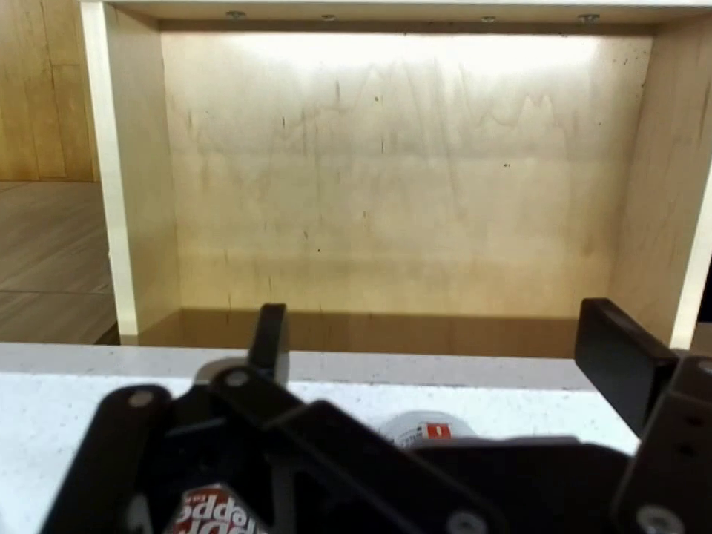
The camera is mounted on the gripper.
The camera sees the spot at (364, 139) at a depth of 40.1 centimeters.
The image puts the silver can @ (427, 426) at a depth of 29.3 centimeters.
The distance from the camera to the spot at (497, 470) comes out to 9.2 centimeters.
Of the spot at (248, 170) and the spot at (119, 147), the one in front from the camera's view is the spot at (119, 147).
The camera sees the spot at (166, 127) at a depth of 39.9 centimeters.
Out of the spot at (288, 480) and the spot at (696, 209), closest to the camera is the spot at (288, 480).
